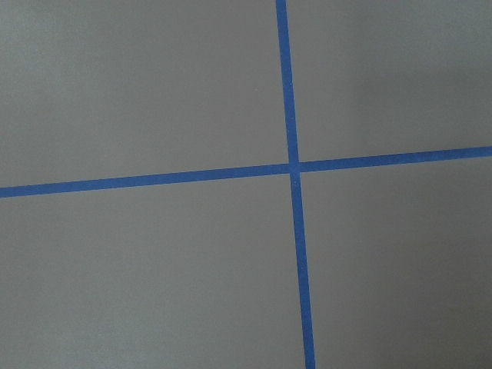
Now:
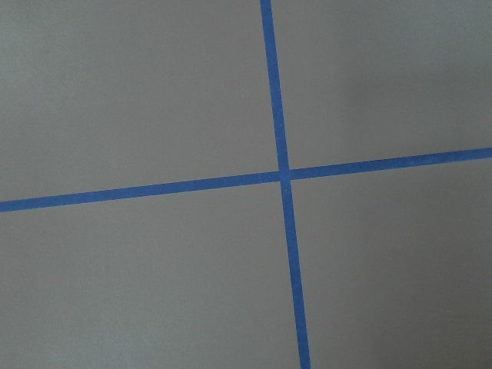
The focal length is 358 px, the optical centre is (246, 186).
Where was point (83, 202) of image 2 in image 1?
[97, 188]
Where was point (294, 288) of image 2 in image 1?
[300, 278]
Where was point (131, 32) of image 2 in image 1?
[148, 24]
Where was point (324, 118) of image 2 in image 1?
[334, 112]
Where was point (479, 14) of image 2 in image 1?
[488, 16]
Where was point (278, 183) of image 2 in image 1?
[288, 175]
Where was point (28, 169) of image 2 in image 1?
[44, 155]
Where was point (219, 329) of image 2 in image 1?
[226, 316]
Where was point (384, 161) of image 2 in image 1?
[392, 156]
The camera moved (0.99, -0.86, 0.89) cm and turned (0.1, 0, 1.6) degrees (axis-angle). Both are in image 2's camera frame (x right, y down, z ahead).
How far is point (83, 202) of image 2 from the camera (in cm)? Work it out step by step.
Match in image 1: (97, 188)
Lens distortion: small
With the camera's turn undone = (97, 188) rotated by (-0.1, 0, -1.6) degrees = (97, 193)
Parallax in x = 97 - 83 = 14 px
Pixels from centre = 97 - 246 = -149 px
Depth = (focal length × move right - pixels from centre × move ahead) / parallax = (358 × 0.99 - (-149) × 0.89) / 14 = (354.42 - (-132.61)) / 14 = 487.03 / 14 = 34.8 cm
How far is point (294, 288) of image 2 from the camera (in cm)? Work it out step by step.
Match in image 1: (300, 278)
Lens distortion: small
With the camera's turn undone = (300, 278) rotated by (-0.1, 0, -1.6) degrees = (303, 277)
Parallax in y = 277 - 288 = -11 px
Pixels from centre = 277 - 186 = 91 px
Depth = (focal length × move down - pixels from centre × move ahead) / parallax = (358 × (-0.86) - 91 × 0.89) / (-11) = (-307.88 - 80.99) / (-11) = -388.87 / (-11) = 35.4 cm
